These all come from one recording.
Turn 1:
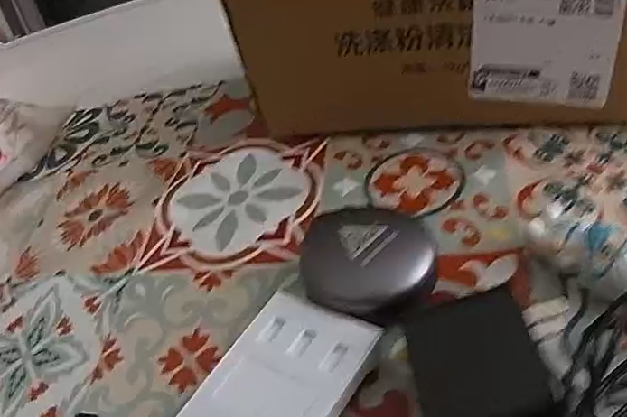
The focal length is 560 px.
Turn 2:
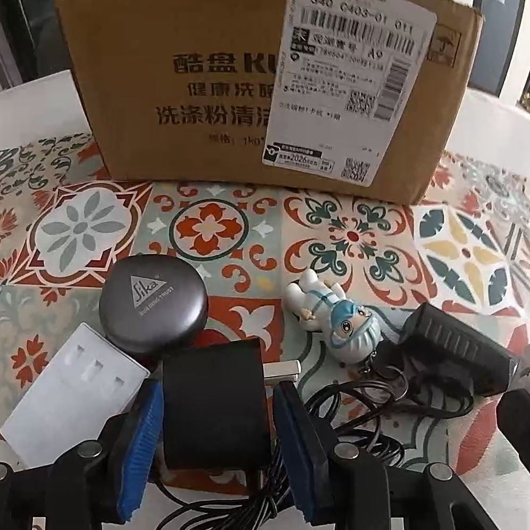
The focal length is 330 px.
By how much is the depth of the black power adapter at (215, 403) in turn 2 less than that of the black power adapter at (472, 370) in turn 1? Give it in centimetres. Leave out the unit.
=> 3.9
